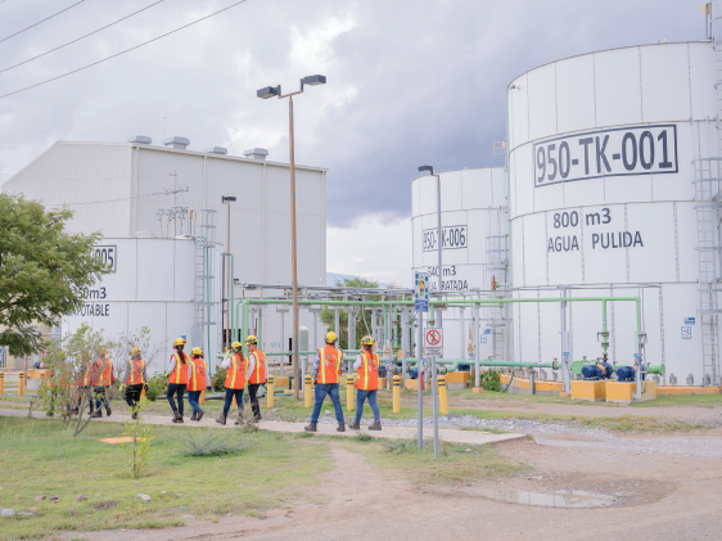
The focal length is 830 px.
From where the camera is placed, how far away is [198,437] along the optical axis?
14.7 metres

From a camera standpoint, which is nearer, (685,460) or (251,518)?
(251,518)

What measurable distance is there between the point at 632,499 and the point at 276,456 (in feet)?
17.7

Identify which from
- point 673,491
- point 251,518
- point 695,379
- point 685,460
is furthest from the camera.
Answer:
point 695,379

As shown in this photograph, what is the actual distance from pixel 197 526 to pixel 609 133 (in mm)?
22268

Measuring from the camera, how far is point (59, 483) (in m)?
10.6

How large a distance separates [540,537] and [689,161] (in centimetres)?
2147

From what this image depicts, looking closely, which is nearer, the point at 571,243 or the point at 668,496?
the point at 668,496

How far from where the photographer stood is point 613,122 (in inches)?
1069

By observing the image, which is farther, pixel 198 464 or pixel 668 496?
pixel 198 464

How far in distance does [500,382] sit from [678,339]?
19.2 feet

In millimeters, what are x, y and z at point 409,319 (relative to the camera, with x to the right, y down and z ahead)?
(1747, 1769, 30496)

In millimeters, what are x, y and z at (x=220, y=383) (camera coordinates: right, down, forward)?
(-4772, 3822, 28204)

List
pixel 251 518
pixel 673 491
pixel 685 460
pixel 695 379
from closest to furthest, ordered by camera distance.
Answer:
1. pixel 251 518
2. pixel 673 491
3. pixel 685 460
4. pixel 695 379

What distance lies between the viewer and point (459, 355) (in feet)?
136

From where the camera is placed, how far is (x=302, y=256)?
60.7 m

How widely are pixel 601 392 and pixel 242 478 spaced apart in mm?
15691

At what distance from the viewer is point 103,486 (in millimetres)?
10348

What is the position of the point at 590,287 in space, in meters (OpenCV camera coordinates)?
(7.41, 0.53, 27.23)

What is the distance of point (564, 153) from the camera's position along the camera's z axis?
28085mm

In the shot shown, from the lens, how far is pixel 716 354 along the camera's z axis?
85.6 ft

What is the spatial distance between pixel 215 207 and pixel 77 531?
4972 cm

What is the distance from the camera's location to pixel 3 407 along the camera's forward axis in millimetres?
22657
